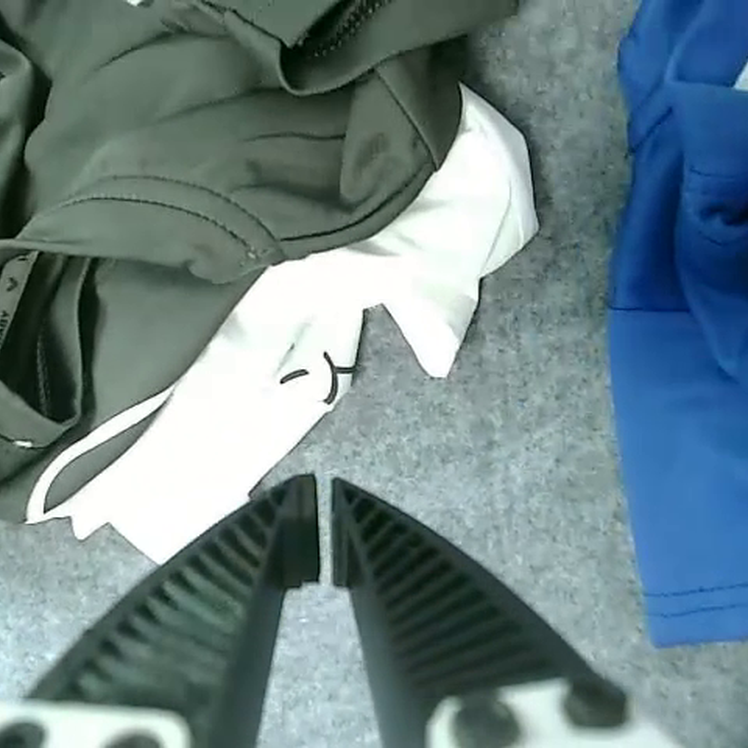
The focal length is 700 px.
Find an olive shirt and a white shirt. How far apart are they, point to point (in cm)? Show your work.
Olive shirt: at (145, 204), depth ≈ 19.2 cm
White shirt: at (270, 391), depth ≈ 22.6 cm
Offset in the image plane ≈ 6.0 cm
Depth offset = 22.6 − 19.2 = 3.4 cm
Straight-line distance = √(offset in the image plane² + depth offset²) = √(6.0² + 3.4²) = 6.9 cm
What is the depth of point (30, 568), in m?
0.28
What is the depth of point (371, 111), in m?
0.18
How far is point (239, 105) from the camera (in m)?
0.19
